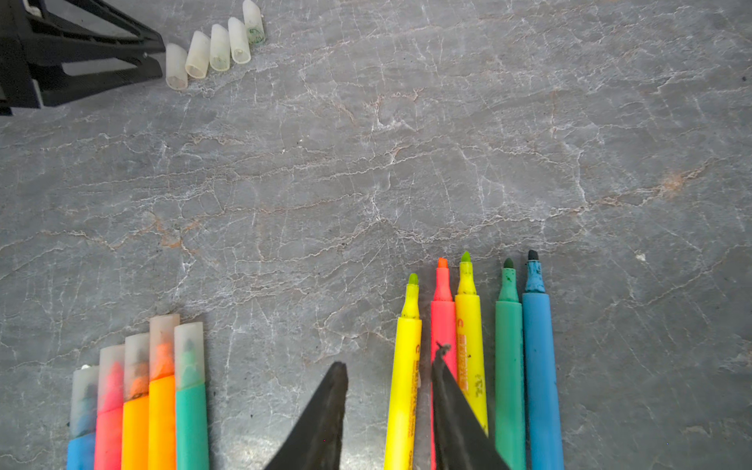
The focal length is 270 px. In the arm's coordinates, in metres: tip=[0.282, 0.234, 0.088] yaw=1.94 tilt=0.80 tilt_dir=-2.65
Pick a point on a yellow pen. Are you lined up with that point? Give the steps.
Yellow pen: at (403, 398)
Where the gripper would land if lowered vertically: (396, 355)
Error right in the image ~ 0.004 m
Error up in the image ~ -0.021 m
Image right, in the arm's axes = (cos(yaw), sin(yaw)) = (cos(1.94), sin(1.94)) = (-0.361, 0.933)
Image up, in the arm's axes = (-sin(yaw), cos(yaw)) = (-0.933, -0.361)
Move = error right * image right + error up * image up = 0.004 * (-0.361, 0.933) + (-0.021) * (-0.933, -0.361) = (0.018, 0.011) m
New position = tip + move = (0.282, 0.234) + (0.018, 0.011) = (0.300, 0.245) m
Length of the move = sqrt(0.018**2 + 0.011**2) = 0.021 m
Lined up (within 0.02 m)? 0.021 >= 0.02, so no
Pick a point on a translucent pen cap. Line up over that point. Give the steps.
Translucent pen cap: at (189, 333)
Where the gripper would land if lowered vertically: (396, 355)
Error right in the image ~ -0.131 m
Error up in the image ~ 0.011 m
Image right, in the arm's axes = (cos(yaw), sin(yaw)) = (cos(1.94), sin(1.94)) = (-0.361, 0.933)
Image up, in the arm's axes = (-sin(yaw), cos(yaw)) = (-0.933, -0.361)
Move = error right * image right + error up * image up = -0.131 * (-0.361, 0.933) + 0.011 * (-0.933, -0.361) = (0.037, -0.126) m
New position = tip + move = (0.282, 0.234) + (0.037, -0.126) = (0.319, 0.108) m
Length of the move = sqrt(0.037**2 + (-0.126)**2) = 0.131 m
Lined up before moving (within 0.02 m)? 0.131 >= 0.02, so no
